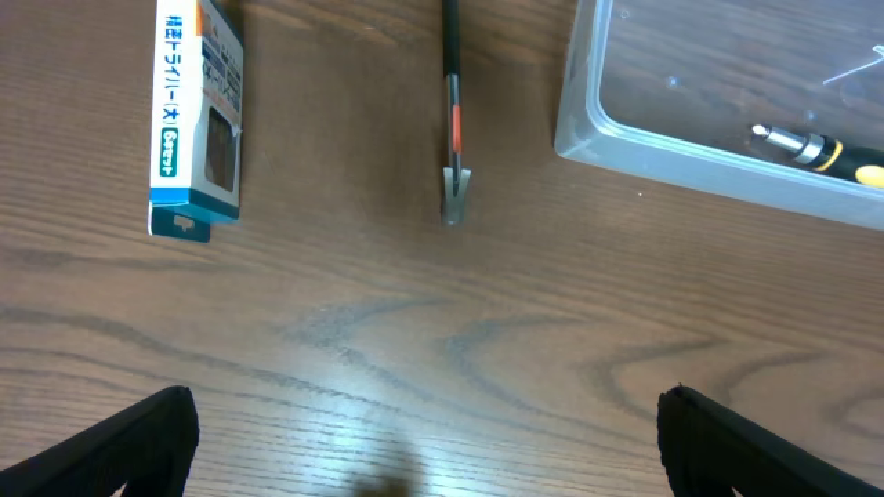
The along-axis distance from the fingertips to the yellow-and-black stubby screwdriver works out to 0.265 m.
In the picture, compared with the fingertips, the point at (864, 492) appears lower.
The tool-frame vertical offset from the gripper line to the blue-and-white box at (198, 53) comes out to 0.061 m up.
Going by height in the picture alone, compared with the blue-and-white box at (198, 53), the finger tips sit lower.
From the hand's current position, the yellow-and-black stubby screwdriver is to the right.
